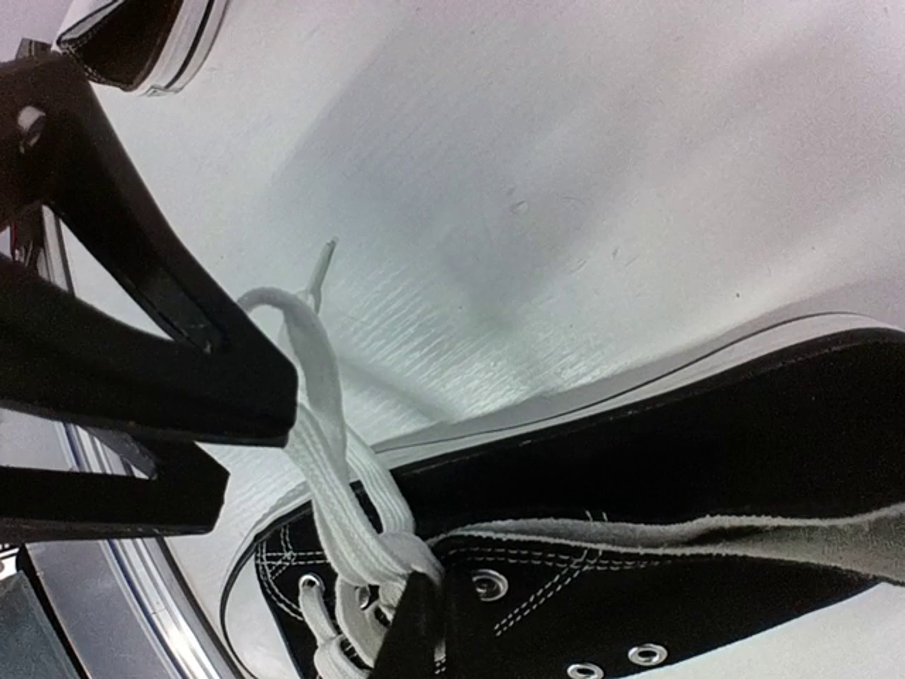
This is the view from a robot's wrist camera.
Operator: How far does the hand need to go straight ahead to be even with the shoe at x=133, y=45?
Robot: around 6 inches
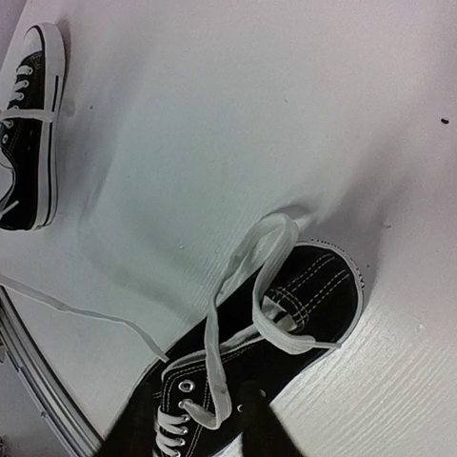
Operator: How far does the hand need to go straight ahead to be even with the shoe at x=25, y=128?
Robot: around 11 inches
